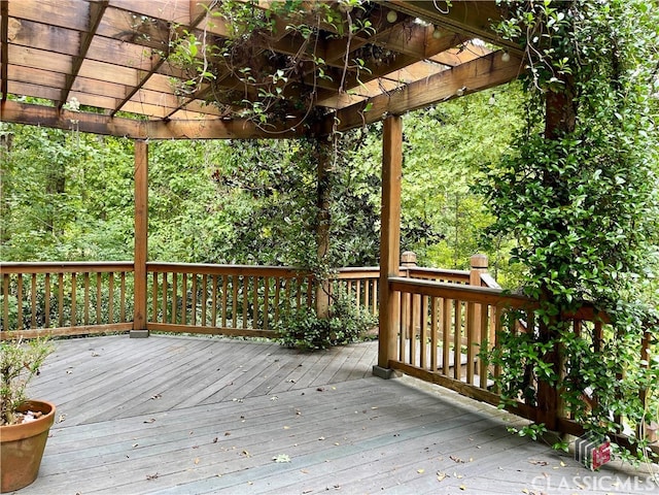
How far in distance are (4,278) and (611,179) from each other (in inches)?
227

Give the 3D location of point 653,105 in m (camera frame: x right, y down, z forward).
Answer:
(1.80, -0.79, 2.48)

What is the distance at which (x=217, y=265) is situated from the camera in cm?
528

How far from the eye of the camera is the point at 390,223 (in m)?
3.90

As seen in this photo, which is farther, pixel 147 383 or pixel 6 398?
pixel 147 383

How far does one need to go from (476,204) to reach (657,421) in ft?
17.0

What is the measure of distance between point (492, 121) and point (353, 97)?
302 centimetres

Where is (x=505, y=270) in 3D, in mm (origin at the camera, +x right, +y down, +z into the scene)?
(2341, 309, 5953)

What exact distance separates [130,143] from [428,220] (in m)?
6.29

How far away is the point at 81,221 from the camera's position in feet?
26.5

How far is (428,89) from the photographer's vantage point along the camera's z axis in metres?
3.46

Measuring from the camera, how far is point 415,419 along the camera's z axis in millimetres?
3000

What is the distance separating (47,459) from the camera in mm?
2326

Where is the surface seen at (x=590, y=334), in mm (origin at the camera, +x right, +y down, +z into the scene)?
(1480, 493, 2531)

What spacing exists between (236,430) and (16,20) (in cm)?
314

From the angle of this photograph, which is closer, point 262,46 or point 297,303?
point 262,46

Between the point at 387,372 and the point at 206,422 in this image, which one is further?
the point at 387,372

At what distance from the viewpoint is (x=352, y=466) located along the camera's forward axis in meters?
2.32

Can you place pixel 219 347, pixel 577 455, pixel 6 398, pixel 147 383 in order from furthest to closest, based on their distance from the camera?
pixel 219 347 → pixel 147 383 → pixel 577 455 → pixel 6 398

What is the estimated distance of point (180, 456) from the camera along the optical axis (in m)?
2.40

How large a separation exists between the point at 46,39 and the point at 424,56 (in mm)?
2722

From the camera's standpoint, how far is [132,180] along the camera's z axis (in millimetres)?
8789

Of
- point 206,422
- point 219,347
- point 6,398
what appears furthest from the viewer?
point 219,347
